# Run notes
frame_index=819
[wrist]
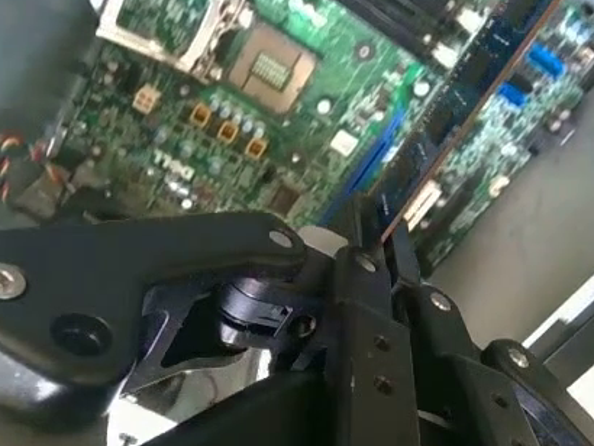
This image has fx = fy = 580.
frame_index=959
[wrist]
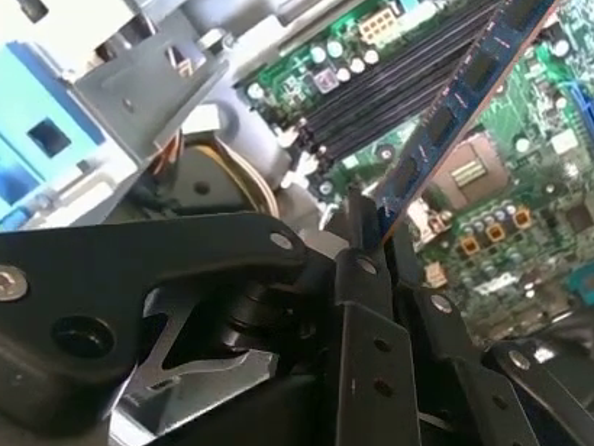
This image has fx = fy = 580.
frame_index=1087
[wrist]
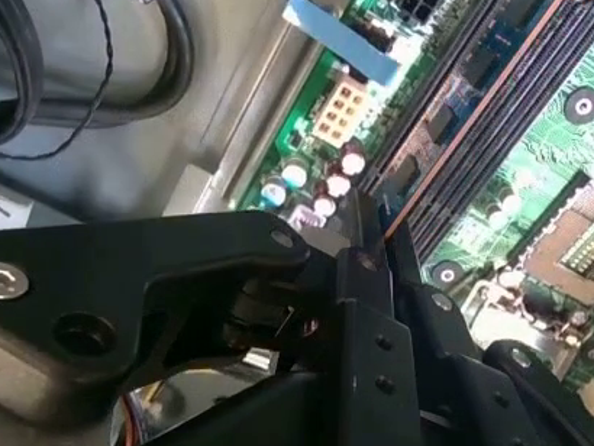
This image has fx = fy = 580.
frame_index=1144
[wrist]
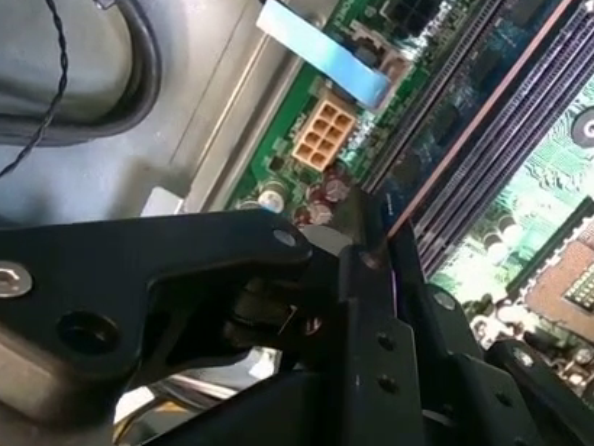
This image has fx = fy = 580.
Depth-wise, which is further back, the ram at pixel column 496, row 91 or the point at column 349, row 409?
The ram at pixel column 496, row 91.
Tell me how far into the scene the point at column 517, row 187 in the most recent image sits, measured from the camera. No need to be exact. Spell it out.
Seventeen centimetres.
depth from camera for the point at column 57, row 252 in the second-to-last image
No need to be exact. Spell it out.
Eight centimetres.
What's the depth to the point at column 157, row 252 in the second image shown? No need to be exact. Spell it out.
Nine centimetres.
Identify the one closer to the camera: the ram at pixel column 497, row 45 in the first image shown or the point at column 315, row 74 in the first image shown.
The ram at pixel column 497, row 45 in the first image shown.
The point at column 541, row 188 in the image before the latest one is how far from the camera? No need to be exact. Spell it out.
Nineteen centimetres.
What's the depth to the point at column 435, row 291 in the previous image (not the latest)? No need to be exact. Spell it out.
Thirteen centimetres.
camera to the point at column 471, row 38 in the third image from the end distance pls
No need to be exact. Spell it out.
Thirty-one centimetres.
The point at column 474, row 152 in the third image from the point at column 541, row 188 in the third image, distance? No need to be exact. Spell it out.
Three centimetres.
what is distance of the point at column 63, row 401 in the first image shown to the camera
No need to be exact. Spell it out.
Seven centimetres.
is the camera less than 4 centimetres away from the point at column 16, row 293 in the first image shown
No.
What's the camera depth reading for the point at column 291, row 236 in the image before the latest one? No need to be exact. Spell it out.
Twelve centimetres.
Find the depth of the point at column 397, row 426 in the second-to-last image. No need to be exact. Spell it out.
Seven centimetres.
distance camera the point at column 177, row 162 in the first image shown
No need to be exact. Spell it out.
Thirty-seven centimetres.
